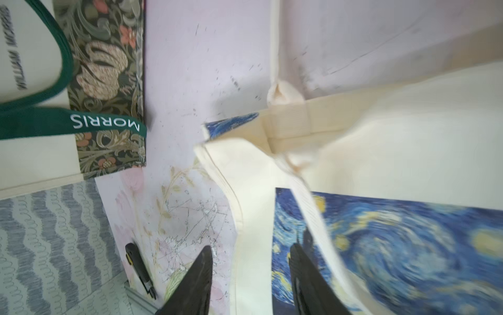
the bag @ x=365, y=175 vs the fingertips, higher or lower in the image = higher
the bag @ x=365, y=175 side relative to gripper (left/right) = right
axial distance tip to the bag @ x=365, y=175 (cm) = 6.1
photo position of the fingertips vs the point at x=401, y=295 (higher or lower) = higher
